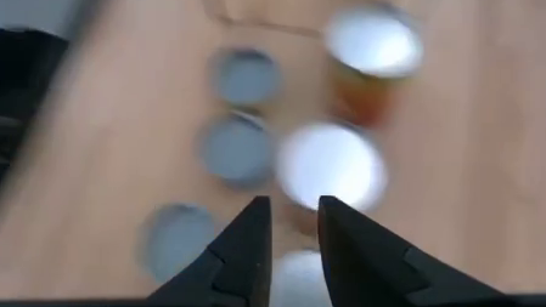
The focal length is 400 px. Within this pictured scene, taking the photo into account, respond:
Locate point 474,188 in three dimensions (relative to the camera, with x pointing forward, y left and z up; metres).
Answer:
(0.393, -0.200, -0.035)

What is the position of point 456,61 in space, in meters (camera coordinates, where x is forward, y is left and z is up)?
(0.444, -0.207, 0.104)

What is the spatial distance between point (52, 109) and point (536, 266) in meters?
0.536

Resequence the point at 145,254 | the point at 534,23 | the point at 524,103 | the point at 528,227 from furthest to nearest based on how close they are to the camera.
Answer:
the point at 534,23
the point at 524,103
the point at 528,227
the point at 145,254

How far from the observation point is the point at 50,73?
476mm

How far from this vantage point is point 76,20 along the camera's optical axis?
1.653ft

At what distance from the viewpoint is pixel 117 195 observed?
1.354ft

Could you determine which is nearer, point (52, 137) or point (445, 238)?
point (445, 238)

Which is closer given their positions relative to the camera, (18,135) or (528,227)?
(528,227)

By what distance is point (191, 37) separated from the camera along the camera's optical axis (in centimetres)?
47.9

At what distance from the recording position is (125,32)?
0.490 metres

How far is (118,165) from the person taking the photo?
1.394 feet

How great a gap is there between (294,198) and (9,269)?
32.6 centimetres

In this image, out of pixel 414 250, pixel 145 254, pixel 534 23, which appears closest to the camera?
pixel 414 250

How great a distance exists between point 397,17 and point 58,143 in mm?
378

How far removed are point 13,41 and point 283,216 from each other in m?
0.427

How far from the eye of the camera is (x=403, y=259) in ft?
0.228

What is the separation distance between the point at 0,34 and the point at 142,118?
9.88 inches

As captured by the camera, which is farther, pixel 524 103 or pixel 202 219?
pixel 524 103

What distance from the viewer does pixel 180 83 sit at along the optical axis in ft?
1.498

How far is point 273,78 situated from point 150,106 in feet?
0.541

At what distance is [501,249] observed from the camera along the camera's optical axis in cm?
37.1

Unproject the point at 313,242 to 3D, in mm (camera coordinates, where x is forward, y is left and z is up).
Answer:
(341, -34, -77)
